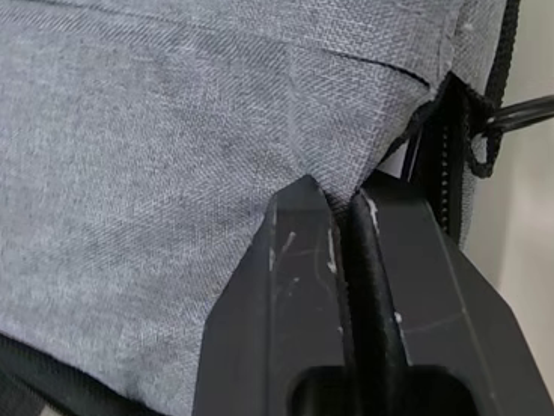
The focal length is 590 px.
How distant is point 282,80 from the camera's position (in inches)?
3.79

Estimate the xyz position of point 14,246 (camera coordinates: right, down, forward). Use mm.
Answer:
(-60, 9, 138)

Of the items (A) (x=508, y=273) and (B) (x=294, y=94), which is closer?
(B) (x=294, y=94)

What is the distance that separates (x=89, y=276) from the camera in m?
0.124

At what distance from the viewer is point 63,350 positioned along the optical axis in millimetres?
131

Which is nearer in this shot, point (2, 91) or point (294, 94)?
point (294, 94)

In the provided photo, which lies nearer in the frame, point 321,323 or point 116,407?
point 321,323

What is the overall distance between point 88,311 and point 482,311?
0.086m

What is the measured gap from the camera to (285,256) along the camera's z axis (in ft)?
0.232

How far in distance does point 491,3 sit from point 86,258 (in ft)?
0.298

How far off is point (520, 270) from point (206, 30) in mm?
77

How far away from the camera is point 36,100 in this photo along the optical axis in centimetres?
13.2

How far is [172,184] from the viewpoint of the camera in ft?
0.362

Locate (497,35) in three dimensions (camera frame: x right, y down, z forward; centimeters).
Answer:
(3.8, -3.0, 10.0)

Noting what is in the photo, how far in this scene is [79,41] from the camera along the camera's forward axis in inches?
4.87

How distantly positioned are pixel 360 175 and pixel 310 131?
11mm

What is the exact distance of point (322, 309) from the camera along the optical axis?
64 mm
